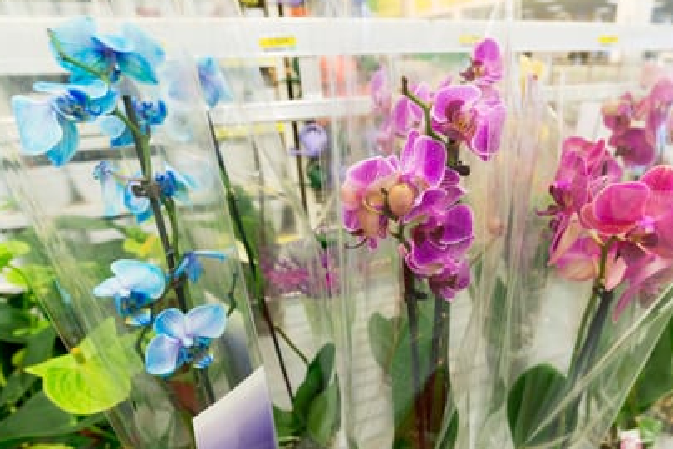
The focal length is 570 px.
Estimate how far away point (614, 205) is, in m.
0.466
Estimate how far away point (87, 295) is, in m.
0.507
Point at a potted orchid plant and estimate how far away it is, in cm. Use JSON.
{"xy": [284, 295], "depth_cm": 71.6}
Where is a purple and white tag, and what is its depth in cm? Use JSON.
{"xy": [236, 446], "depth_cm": 53.9}
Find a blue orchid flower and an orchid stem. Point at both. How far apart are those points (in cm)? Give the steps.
Blue orchid flower: pixel (105, 52), depth ≈ 40.6 cm
Orchid stem: pixel (163, 228), depth ≈ 47.6 cm
Gap across the image ≈ 12.2 cm
Depth gap = 47.6 − 40.6 = 7.0 cm
Straight-line distance = √(gap across the image² + depth gap²) = √(12.2² + 7.0²) = 14.1 cm
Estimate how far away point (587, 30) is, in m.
1.088
